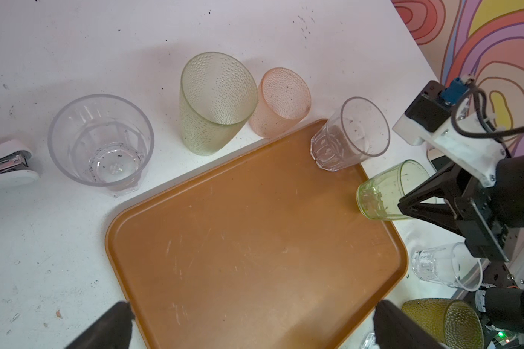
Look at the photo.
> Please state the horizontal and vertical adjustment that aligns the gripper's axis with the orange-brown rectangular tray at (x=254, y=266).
Right 6 millimeters, down 160 millimeters
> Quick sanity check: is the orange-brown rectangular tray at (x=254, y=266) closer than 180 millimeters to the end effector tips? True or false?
False
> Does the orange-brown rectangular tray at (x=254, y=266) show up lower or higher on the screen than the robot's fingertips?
Higher
